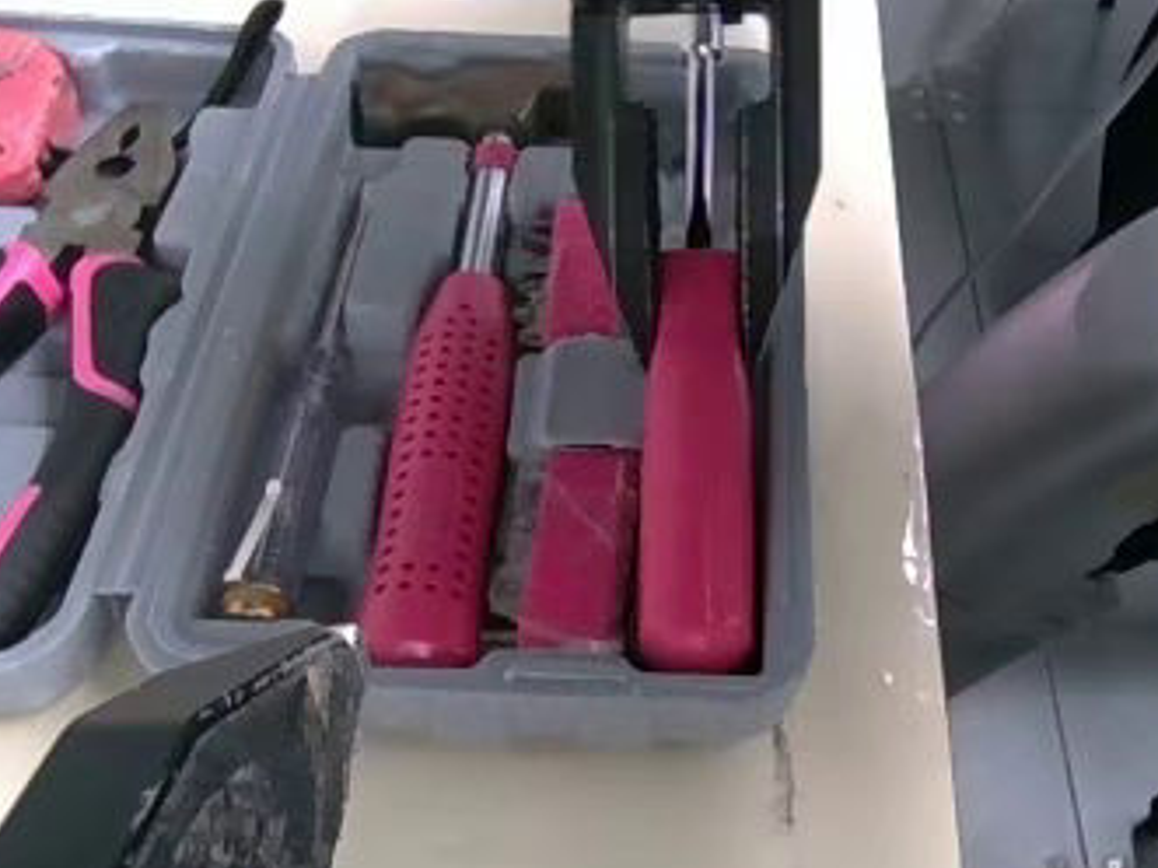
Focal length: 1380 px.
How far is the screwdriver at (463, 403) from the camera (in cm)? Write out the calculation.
Real size: about 2.1 cm
Endpoints: (402, 395), (509, 410)
Size in pixels = sqrt((509 - 402)^2 + (410 - 395)^2) = 108 px
Distance from the camera = focal length * real size / size in pixels = 1380 * 2.1 / 108 = 26.8 cm
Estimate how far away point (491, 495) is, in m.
0.263
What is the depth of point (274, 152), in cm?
31.4
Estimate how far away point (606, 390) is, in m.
0.273
